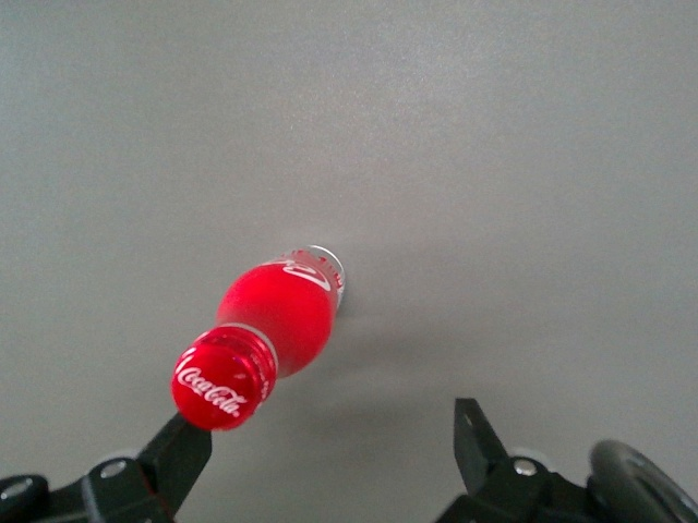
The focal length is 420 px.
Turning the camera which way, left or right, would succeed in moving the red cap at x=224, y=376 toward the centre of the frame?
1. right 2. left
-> 2
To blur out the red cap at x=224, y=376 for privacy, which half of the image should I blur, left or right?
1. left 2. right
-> 1
